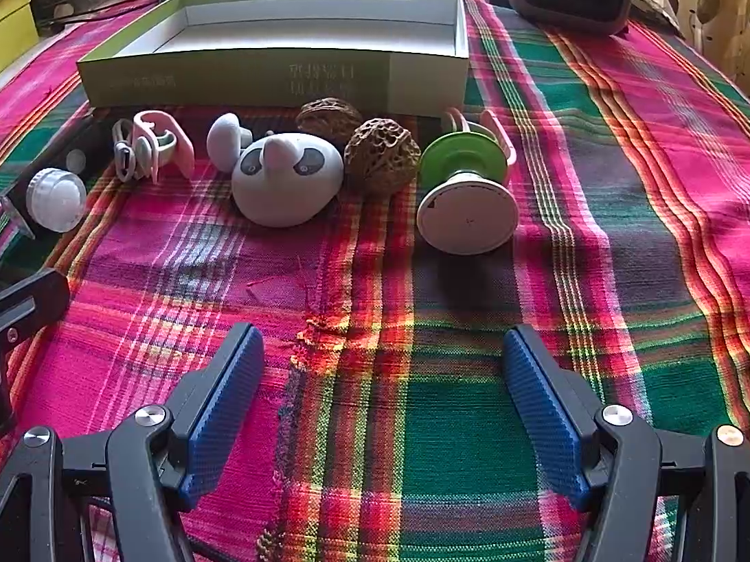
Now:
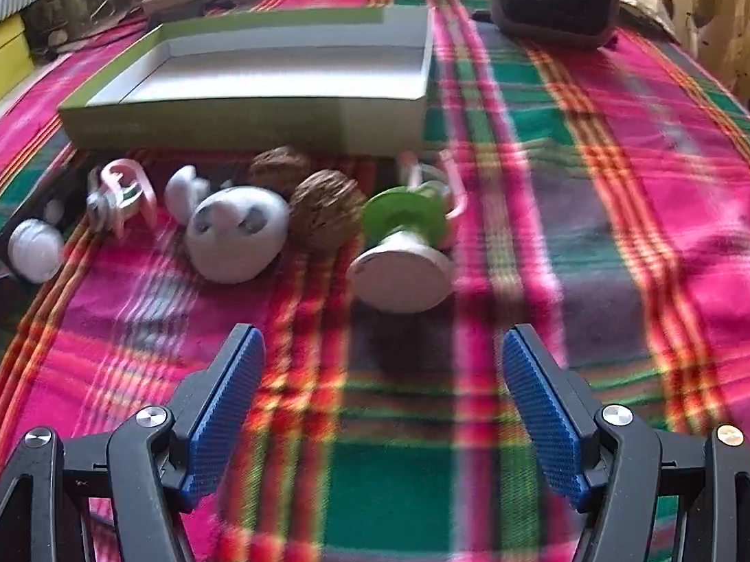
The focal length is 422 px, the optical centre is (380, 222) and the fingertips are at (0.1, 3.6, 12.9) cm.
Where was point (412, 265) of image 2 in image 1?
[487, 197]
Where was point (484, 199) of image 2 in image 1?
[526, 157]
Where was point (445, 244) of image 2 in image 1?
[506, 187]
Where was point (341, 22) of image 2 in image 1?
out of view
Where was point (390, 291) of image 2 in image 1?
[457, 230]
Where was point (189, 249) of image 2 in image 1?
[232, 195]
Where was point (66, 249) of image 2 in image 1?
[89, 199]
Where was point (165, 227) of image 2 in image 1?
[203, 175]
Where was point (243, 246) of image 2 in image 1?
[299, 187]
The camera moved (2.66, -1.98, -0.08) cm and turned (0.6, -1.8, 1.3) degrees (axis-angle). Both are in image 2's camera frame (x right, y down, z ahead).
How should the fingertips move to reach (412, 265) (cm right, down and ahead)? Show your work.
Same point in image 1: (487, 197)
Lens distortion: small
Corrected for the turn = (487, 197) rotated by (-0.6, 1.8, -1.3) degrees = (501, 199)
Disparity in x = 501 − 412 = 89 px
Pixels from centre = 501 − 380 = 121 px
Depth = (focal length × move right − pixels from centre × move ahead) / disparity = (422 × 2.66 − 121 × (-0.08)) / 89 = (1122.52 − (-9.68)) / 89 = 1132.2 / 89 = 12.7 cm
Right of the camera = (x − centre x) × depth / focal length = (412 − 380) × 12.7 / 422 = 1.0 cm
Down from the camera = (y − centre y) × depth / focal length = (265 − 222) × 12.7 / 422 = 1.3 cm
Offset = (right, down, depth) − fingertips = (1.0, 1.3, 12.7) − (0.1, 3.6, 12.9) = (0.9, -2.3, -0.2) cm
Is that point where the fingertips would close? no
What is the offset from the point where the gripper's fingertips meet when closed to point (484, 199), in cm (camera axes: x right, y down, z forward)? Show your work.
Same point in image 1: (526, 157)
Lens distortion: too large to triangulate
Depth ≈ 19.0 cm
Right of the camera = (x − centre x) × depth / focal length = (484 − 380) × 19.0 / 422 = 4.7 cm
Down from the camera = (y − centre y) × depth / focal length = (199 − 222) × 19.0 / 422 = -1.0 cm
Offset = (right, down, depth) − fingertips = (4.7, -1.0, 19.0) − (0.1, 3.6, 12.9) = (4.6, -4.6, 6.1) cm
Is that point where the fingertips would close? no
